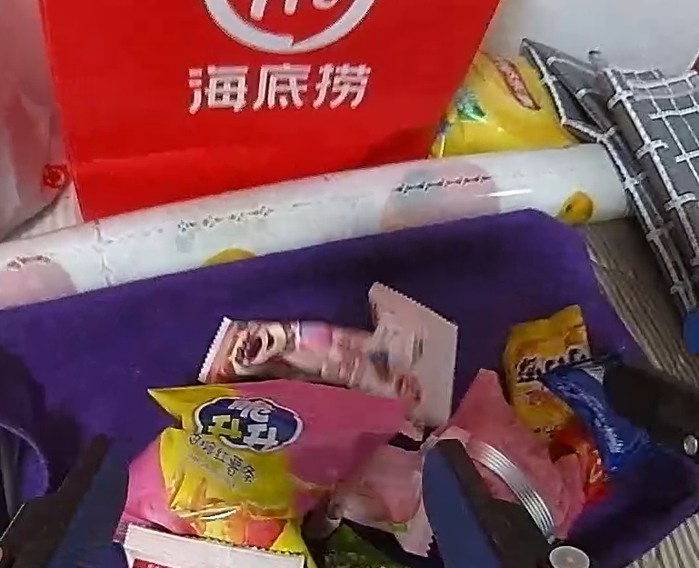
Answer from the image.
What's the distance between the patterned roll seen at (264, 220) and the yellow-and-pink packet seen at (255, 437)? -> roughly 0.122 m
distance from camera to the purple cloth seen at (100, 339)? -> roughly 0.248 m
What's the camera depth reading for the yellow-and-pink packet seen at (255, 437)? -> roughly 0.191 m
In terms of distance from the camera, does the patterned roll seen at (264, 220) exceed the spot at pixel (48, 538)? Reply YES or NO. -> YES
